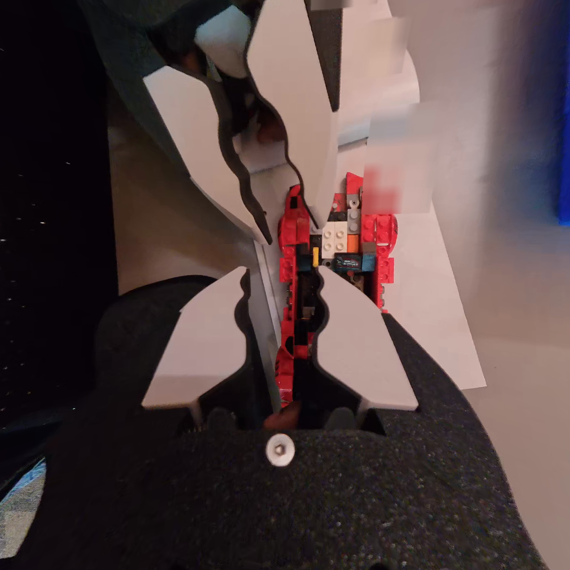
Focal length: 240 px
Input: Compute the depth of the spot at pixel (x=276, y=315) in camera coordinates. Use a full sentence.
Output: The spot at pixel (x=276, y=315) has a depth from the camera of 17.7 cm.
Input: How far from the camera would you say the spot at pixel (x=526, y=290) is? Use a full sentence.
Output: The camera sees the spot at pixel (x=526, y=290) at a depth of 15.2 cm.
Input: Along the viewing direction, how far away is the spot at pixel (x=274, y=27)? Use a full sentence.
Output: From the lens, the spot at pixel (x=274, y=27) is about 8.8 cm away.
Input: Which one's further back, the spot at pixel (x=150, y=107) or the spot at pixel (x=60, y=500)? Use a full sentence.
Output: Between the spot at pixel (x=150, y=107) and the spot at pixel (x=60, y=500), the object deeper in the scene is the spot at pixel (x=150, y=107).
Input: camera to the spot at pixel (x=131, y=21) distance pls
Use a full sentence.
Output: Judging by eye, the spot at pixel (x=131, y=21) is 8.9 cm from the camera.
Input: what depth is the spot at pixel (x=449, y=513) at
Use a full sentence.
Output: The spot at pixel (x=449, y=513) has a depth from the camera of 4.1 cm.
